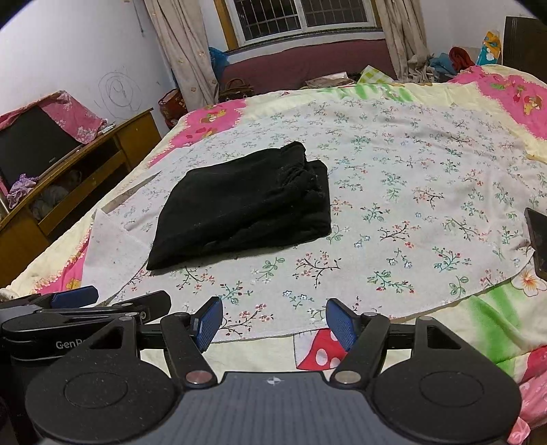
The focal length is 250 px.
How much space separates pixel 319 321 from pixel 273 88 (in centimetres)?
213.2

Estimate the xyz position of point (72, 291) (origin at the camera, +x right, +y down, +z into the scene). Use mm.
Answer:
(-191, 46, 177)

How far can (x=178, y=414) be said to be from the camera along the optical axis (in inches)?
1.65

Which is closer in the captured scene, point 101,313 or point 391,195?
point 101,313

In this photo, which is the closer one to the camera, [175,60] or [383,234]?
[383,234]

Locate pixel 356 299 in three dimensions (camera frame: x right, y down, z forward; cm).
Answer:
(8.2, 5.7, 24.1)

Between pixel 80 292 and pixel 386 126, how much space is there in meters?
0.653

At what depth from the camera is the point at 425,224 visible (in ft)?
0.960

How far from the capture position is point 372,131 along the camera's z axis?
1.710 ft

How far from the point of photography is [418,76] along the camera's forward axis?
1471 millimetres

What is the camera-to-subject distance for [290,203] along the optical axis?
31.9 centimetres

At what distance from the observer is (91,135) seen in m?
1.077

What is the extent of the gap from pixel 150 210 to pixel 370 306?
465 millimetres

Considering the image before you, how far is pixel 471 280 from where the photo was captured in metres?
0.206

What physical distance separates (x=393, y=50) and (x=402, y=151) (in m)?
1.819

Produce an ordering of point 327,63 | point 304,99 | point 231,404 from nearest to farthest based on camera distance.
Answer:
point 231,404, point 304,99, point 327,63

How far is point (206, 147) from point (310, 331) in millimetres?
651

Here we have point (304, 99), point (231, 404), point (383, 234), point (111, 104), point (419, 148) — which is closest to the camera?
point (231, 404)

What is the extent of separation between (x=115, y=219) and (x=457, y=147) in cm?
77.4

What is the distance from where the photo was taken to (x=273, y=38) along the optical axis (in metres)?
1.725

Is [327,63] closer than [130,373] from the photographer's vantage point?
No

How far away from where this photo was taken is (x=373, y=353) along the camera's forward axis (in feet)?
0.210

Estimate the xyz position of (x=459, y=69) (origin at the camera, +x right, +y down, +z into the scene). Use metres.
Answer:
(1.252, -1.175, 1.059)
